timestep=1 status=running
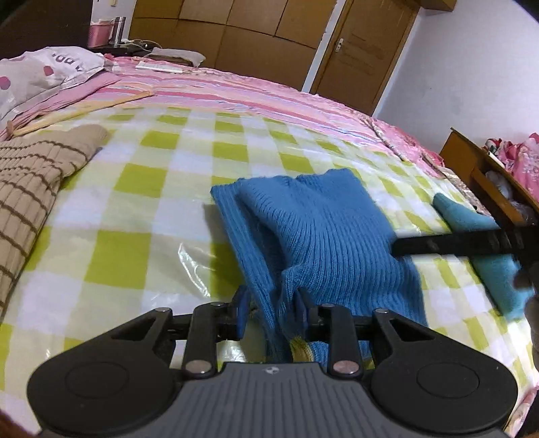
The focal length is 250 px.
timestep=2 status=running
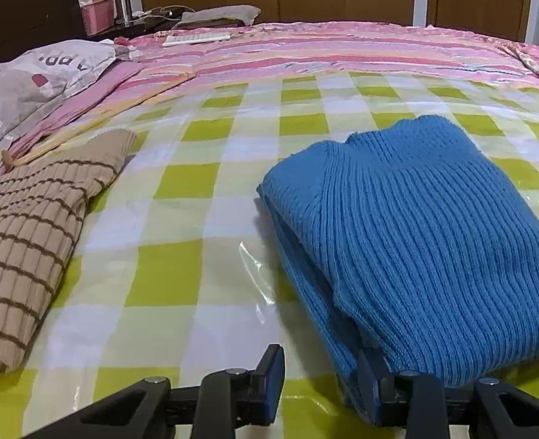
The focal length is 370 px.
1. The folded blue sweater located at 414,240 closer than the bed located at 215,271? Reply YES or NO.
YES
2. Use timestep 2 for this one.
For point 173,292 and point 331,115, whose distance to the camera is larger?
point 331,115
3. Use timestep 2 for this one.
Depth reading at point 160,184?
approx. 351 millimeters
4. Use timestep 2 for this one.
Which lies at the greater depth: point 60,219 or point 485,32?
point 485,32
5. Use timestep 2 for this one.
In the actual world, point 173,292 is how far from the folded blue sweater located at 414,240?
approx. 165 millimeters
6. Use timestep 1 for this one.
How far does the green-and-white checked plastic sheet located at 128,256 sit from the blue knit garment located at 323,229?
approx. 168 millimeters
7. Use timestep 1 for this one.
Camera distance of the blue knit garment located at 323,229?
approx. 190 millimeters
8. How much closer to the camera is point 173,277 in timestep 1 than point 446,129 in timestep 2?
119 millimeters
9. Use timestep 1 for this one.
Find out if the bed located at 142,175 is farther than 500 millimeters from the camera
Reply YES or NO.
NO
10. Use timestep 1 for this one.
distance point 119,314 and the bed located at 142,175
approx. 175 millimeters
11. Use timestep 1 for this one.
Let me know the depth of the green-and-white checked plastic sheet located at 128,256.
approx. 196 millimeters
